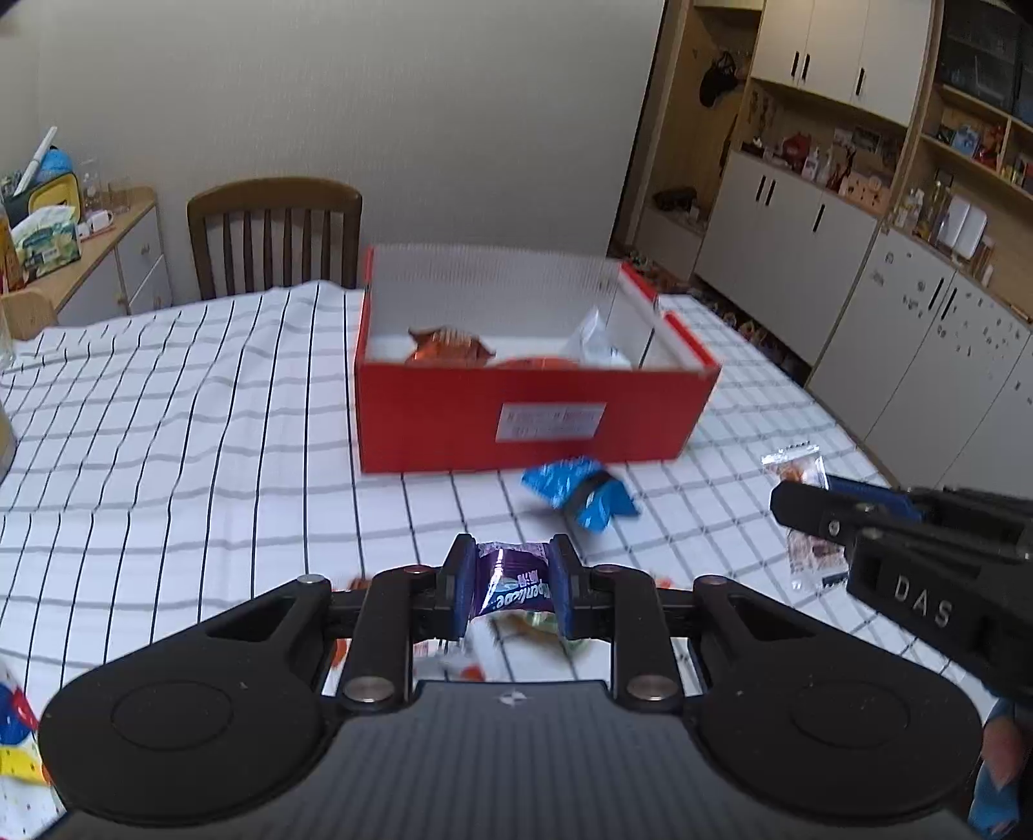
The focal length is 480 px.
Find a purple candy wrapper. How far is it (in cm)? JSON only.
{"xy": [511, 579], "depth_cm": 13.0}
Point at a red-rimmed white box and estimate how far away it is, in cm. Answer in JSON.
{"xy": [425, 418], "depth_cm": 32.3}
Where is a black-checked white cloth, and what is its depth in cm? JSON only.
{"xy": [184, 470], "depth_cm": 31.7}
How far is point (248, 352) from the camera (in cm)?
42.7
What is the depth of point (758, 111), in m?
1.91
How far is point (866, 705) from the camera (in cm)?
4.5
